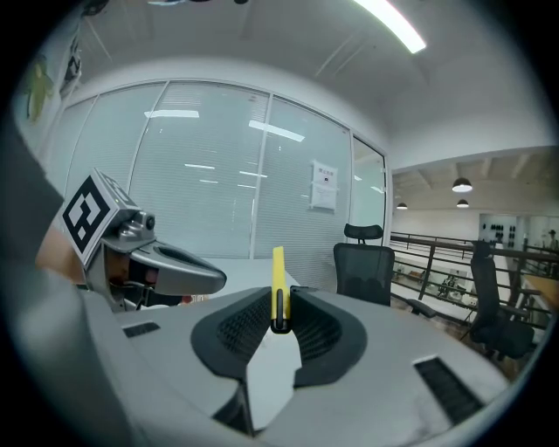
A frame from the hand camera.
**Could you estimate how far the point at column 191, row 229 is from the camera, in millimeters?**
About 924 millimeters.

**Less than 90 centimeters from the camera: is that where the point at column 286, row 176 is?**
No.

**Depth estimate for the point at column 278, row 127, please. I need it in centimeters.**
About 112.1 centimeters.

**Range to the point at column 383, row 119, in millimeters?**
About 1741 millimeters.

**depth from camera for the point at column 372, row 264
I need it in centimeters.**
About 90.4 centimeters.

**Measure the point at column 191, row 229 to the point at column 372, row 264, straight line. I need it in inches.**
About 57.7 inches.

